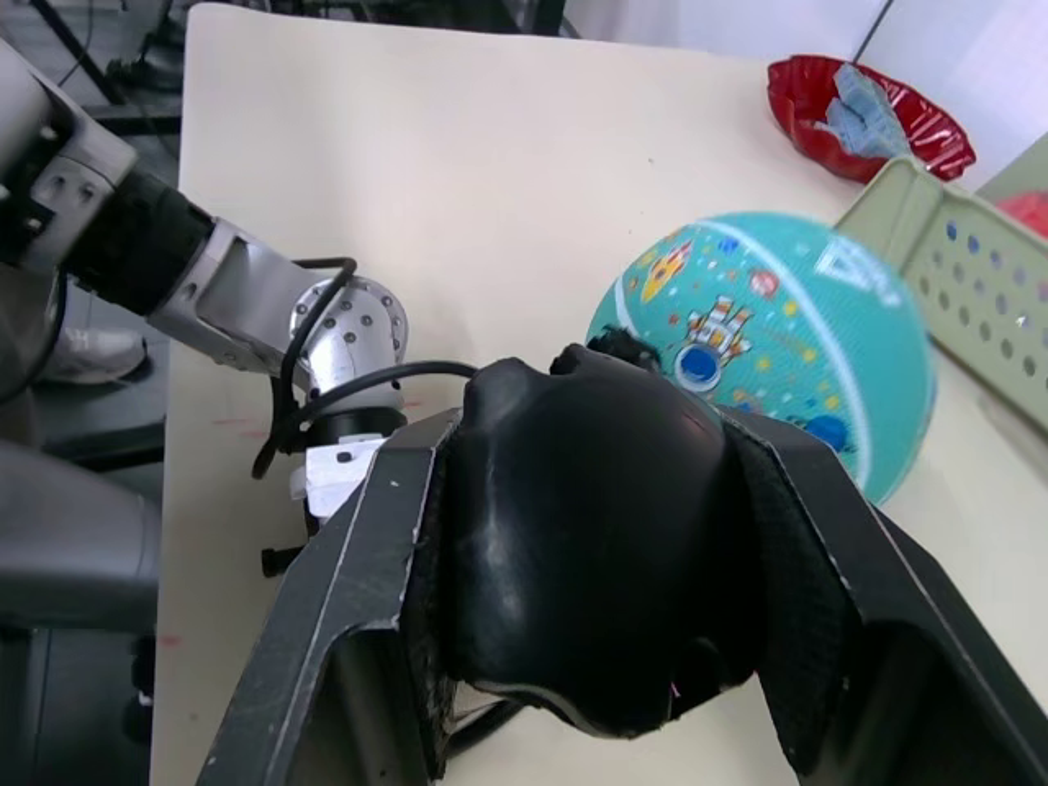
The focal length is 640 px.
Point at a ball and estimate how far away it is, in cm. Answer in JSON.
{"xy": [773, 318], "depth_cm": 25.8}
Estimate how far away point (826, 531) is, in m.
0.063
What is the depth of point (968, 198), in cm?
42.7
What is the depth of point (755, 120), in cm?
70.0
